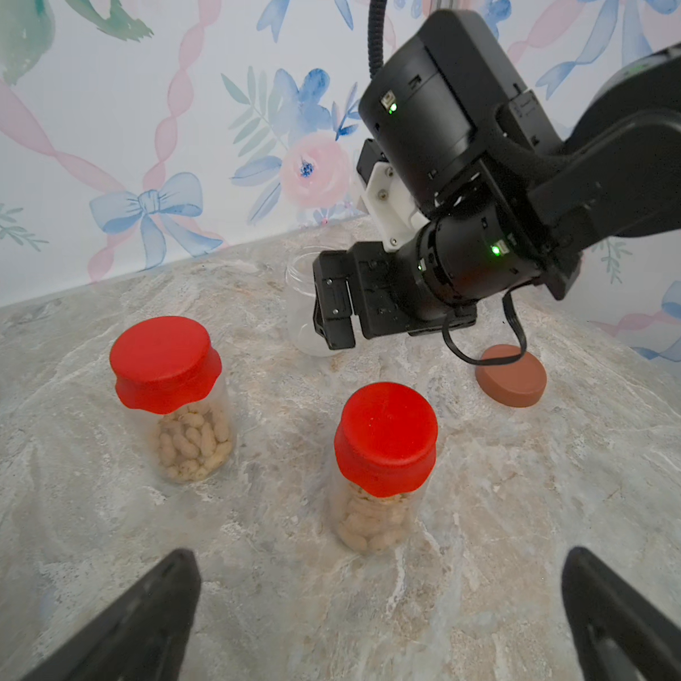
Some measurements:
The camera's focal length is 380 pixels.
### For someone being photographed and looking back at this camera, is the brown lid on their right or left?
Left.

### To push the brown lid off the nearer of the photo's left and right edges, which side of it do I poke, right or left?
Left.

### I want to add a text label beside the jar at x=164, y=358 on its side facing the gripper. Should it go to the left or right of the jar?
Right.

### Which image direction, right or left, takes a centred tool away from the jar?
Right.

